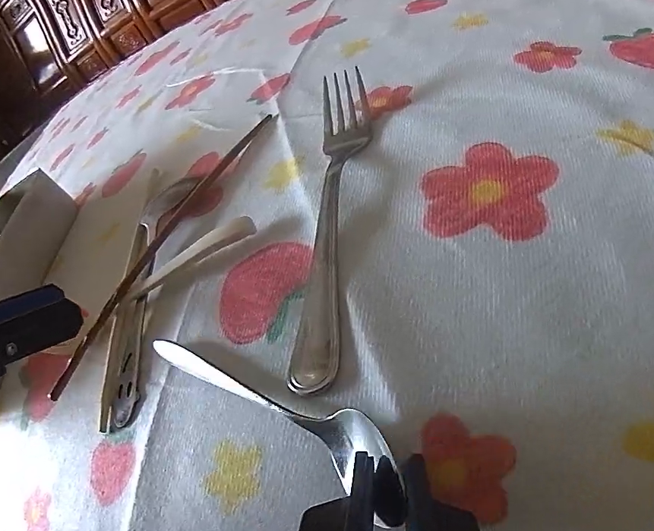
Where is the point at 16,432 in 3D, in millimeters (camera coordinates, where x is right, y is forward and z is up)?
(-204, 239, -93)

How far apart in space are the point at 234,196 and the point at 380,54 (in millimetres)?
136

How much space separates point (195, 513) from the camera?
14.6 centimetres

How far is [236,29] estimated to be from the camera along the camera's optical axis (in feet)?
1.626

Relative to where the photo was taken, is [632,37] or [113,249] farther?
[113,249]

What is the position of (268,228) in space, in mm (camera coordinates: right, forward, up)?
(-28, 220, 18)

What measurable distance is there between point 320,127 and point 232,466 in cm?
18.4

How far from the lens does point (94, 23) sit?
138.9cm

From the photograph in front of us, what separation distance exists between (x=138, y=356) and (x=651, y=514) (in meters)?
0.215

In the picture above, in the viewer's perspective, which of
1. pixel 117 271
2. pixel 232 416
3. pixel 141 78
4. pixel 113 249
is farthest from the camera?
pixel 141 78

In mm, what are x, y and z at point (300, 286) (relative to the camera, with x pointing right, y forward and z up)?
(-11, 187, -8)

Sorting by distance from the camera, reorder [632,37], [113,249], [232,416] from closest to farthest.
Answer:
1. [232,416]
2. [632,37]
3. [113,249]

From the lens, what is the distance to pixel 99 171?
409mm

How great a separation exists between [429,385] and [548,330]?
4.1 centimetres

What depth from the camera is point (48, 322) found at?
0.605 feet

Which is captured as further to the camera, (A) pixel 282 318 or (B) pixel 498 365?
(A) pixel 282 318

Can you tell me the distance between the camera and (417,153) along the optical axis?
20.7 centimetres

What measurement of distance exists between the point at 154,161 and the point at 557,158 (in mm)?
289

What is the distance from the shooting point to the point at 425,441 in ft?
0.415

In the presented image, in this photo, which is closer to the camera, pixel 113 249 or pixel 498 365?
pixel 498 365

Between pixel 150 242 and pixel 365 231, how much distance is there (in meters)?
0.138

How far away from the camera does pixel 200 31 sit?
1.925 ft

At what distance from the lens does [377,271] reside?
0.174 m
